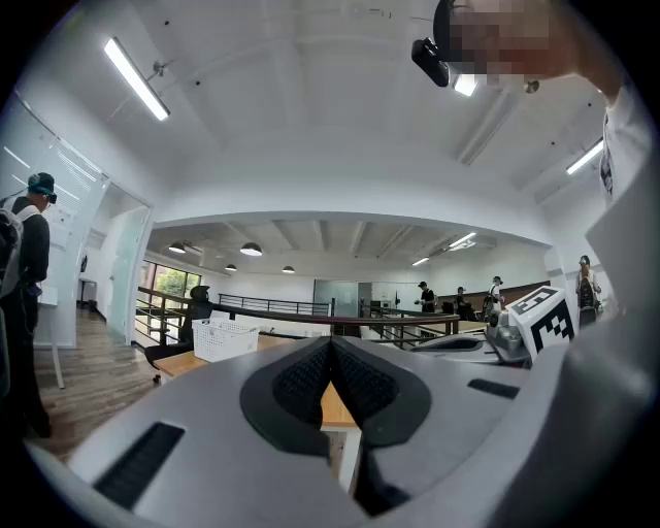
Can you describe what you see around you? I'm in a bright indoor space with white walls, a white ceiling and dark railings, and my gripper fills the lower part of the view. A white basket sits on a wooden table beyond the gripper, and a black-and-white patterned marker is off to the right. Several people are around the room, including one standing at the left and one very close to the camera at the upper right.
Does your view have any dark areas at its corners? Yes, the corners are black.
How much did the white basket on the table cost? I can't tell the basket's price from this photo.
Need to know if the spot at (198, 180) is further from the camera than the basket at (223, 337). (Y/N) Y
